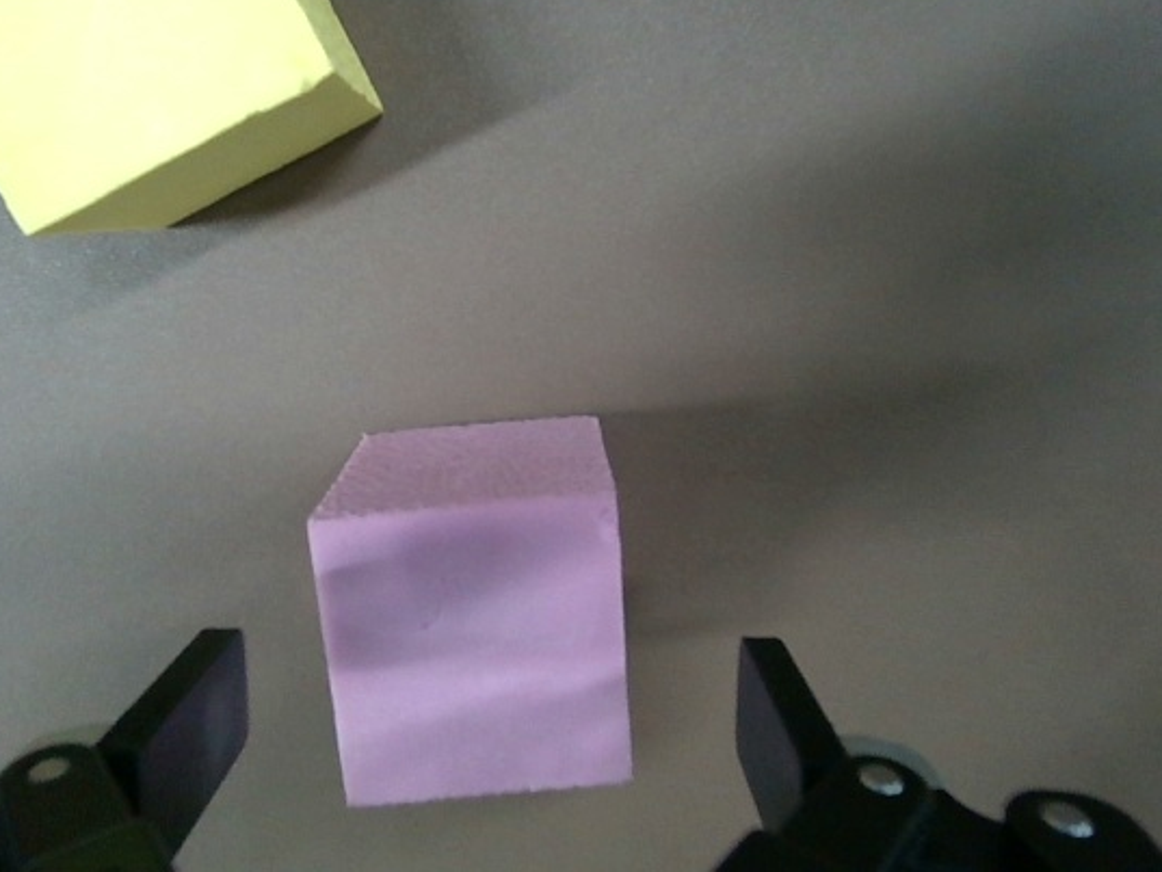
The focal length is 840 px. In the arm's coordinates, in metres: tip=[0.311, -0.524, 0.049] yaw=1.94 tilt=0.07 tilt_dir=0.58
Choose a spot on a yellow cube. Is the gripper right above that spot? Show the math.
Yellow cube: pixel (109, 1)
Going straight down, the gripper lands at: (493, 675)
Offset right in the image ~ -0.060 m
Offset up in the image ~ 0.126 m
Image right, in the arm's axes = (cos(yaw), sin(yaw)) = (cos(1.94), sin(1.94)) = (-0.361, 0.933)
Image up, in the arm's axes = (-sin(yaw), cos(yaw)) = (-0.933, -0.361)
Move = offset right * image right + offset up * image up = -0.060 * (-0.361, 0.933) + 0.126 * (-0.933, -0.361) = (-0.096, -0.101) m
Target = tip + move = (0.311, -0.524) + (-0.096, -0.101) = (0.215, -0.625) m
Length of the move = sqrt((-0.096)**2 + (-0.101)**2) = 0.139 m
Lined up (within 0.02 m)? 0.139 >= 0.02, so no
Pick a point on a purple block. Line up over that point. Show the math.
Purple block: pixel (464, 542)
Going straight down, the gripper lands at: (493, 675)
Offset right in the image ~ -0.004 m
Offset up in the image ~ 0.028 m
Image right, in the arm's axes = (cos(yaw), sin(yaw)) = (cos(1.94), sin(1.94)) = (-0.361, 0.933)
Image up, in the arm's axes = (-sin(yaw), cos(yaw)) = (-0.933, -0.361)
Move = offset right * image right + offset up * image up = -0.004 * (-0.361, 0.933) + 0.028 * (-0.933, -0.361) = (-0.025, -0.014) m
Target = tip + move = (0.311, -0.524) + (-0.025, -0.014) = (0.286, -0.538) m
Length of the move = sqrt((-0.025)**2 + (-0.014)**2) = 0.029 m
Lined up to begin with (within 0.02 m)? 0.029 >= 0.02, so no
